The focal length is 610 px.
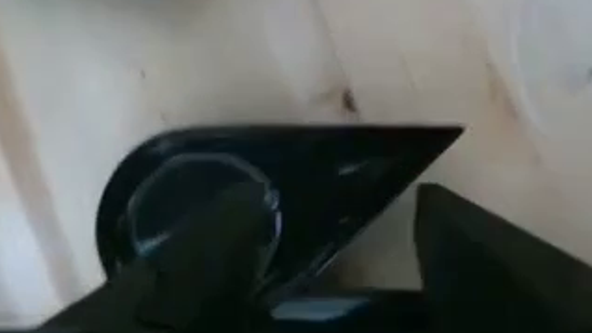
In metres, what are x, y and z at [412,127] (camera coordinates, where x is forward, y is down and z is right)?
(0.123, -0.008, 0.023)

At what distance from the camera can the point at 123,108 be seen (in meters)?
0.164

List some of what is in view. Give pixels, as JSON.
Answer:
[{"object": "teardrop plate", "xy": [241, 185]}]

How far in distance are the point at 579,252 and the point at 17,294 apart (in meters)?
0.155

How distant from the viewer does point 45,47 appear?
0.556 ft

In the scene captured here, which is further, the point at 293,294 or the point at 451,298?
the point at 293,294

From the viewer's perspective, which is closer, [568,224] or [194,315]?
[194,315]

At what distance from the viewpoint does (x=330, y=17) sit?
0.142 meters

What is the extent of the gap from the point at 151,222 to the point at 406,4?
7.5cm

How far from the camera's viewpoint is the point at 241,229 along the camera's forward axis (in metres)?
0.088

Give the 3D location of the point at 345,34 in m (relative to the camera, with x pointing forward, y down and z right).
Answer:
(0.142, -0.031, 0.012)

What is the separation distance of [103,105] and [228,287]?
0.102 metres

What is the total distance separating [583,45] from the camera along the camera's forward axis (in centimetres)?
12.6

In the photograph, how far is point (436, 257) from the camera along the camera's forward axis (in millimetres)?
98

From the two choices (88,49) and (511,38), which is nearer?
(511,38)

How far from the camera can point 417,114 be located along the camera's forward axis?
13.9 cm

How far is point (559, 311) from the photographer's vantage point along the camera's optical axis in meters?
0.066

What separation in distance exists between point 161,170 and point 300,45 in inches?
1.78
